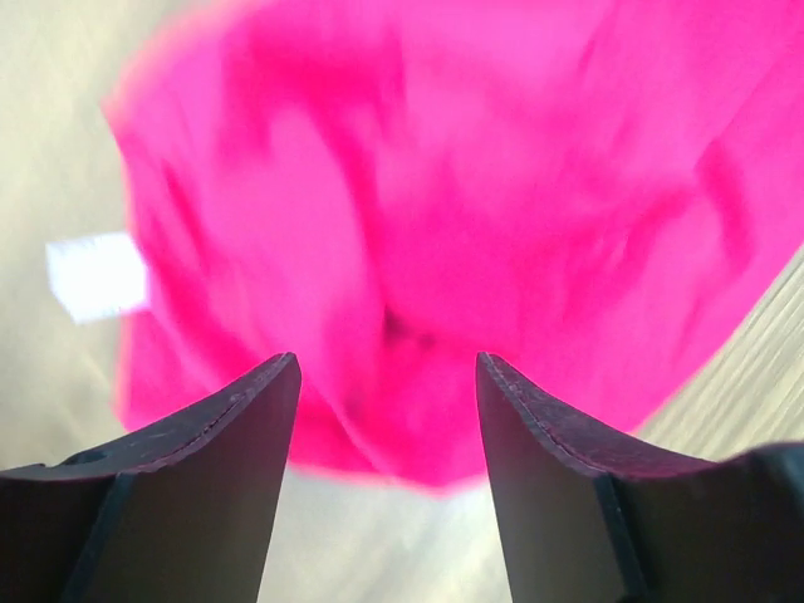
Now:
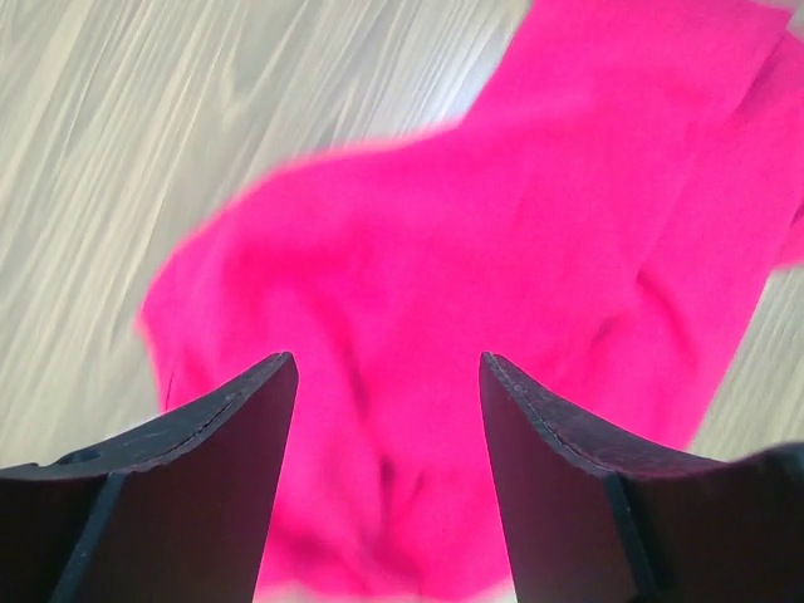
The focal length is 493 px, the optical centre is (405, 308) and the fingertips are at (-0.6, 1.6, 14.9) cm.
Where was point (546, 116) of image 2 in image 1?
out of view
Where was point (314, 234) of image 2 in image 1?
[340, 47]
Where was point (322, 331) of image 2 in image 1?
[337, 163]
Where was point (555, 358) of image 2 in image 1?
[598, 230]
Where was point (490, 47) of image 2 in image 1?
out of view
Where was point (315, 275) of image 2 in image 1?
[336, 94]
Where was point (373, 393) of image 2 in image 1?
[386, 243]
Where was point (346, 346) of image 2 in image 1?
[362, 184]
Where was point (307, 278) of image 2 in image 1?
[326, 96]
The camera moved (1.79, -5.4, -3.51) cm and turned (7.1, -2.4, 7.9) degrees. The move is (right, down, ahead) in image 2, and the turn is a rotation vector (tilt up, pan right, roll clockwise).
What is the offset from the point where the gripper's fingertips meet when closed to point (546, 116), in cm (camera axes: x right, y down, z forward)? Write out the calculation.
Match in image 1: out of view, so can't triangulate
Depth by eye ≈ 30.9 cm
Right of the camera ≈ 8.9 cm
Down from the camera ≈ -12.2 cm
Offset = (right, down, depth) - fingertips = (8.9, -12.2, 30.9) - (-0.6, 1.6, 14.9) = (9.5, -13.8, 16.0) cm
Would the fingertips close on that exact spot? no
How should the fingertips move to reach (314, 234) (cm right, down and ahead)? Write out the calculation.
Match in image 1: (340, 47)
Lens distortion: small
With the camera's turn undone = (340, 47) rotated by (-7.1, 2.4, -7.9) degrees = (335, 131)
Disparity in y = 131 - 234 = -103 px
Pixels from centre = 131 - 308 = -177 px
Depth = (focal length · move down - pixels from centre · move ahead) / disparity = (493 · (-5.4) - (-177) · (-3.51)) / (-103) = (-2662.2 - 621.27) / (-103) = -3283.47 / (-103) = 31.9 cm
Right of the camera = (x - centre x) · depth / focal length = (314 - 405) · 31.9 / 493 = -5.9 cm
Down from the camera = (y - centre y) · depth / focal length = (234 - 308) · 31.9 / 493 = -4.8 cm
Offset = (right, down, depth) - fingertips = (-5.9, -4.8, 31.9) - (-0.6, 1.6, 14.9) = (-5.3, -6.4, 17.0) cm
Would the fingertips close on that exact spot? no
